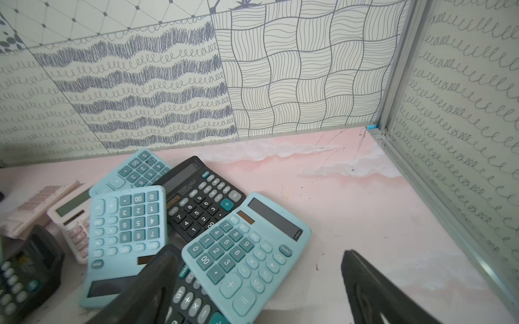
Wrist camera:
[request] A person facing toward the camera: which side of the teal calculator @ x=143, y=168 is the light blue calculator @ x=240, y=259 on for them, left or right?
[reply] left
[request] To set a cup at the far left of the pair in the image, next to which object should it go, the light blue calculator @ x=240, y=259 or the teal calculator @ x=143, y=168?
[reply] the teal calculator
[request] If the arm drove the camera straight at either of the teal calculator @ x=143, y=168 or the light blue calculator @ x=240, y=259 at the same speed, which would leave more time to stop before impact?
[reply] the teal calculator
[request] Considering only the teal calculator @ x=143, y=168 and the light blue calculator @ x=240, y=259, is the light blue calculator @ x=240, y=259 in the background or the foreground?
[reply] the foreground
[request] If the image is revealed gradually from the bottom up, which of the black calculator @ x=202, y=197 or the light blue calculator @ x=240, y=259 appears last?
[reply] the black calculator
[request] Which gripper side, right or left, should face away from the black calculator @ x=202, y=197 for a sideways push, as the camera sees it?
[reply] right
